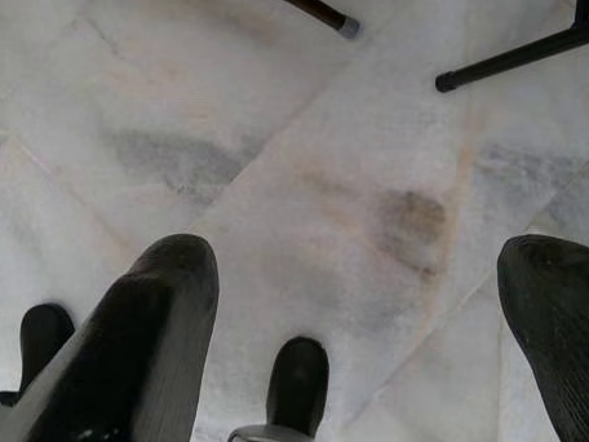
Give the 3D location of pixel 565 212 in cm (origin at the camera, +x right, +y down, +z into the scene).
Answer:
(34.9, -1.1, 67.1)

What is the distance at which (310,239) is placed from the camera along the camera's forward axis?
676 millimetres

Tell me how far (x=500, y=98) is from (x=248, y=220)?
369mm

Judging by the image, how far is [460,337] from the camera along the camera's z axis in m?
0.654

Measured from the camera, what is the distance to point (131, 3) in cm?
72.6

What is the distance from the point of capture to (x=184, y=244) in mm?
97

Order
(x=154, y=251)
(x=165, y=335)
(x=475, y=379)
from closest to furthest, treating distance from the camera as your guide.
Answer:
(x=165, y=335), (x=154, y=251), (x=475, y=379)

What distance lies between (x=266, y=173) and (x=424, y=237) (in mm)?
220

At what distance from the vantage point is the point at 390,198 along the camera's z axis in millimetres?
678

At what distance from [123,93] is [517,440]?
26.73 inches

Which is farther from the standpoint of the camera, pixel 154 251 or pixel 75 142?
pixel 75 142

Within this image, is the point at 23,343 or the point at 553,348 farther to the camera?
the point at 23,343

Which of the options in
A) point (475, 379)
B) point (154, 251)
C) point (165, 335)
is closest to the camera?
point (165, 335)

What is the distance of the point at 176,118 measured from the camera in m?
0.703

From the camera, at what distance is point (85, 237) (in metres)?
0.691

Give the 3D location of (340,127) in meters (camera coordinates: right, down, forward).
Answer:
(0.061, -0.124, 0.691)

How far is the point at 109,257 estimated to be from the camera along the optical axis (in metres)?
0.686

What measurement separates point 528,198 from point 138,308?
0.686 metres

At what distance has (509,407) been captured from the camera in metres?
0.644

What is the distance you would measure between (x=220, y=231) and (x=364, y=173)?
204 millimetres

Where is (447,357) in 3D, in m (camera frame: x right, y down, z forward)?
(0.192, 0.171, 0.652)

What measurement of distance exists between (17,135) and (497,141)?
0.649 meters

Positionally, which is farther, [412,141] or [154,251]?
[412,141]
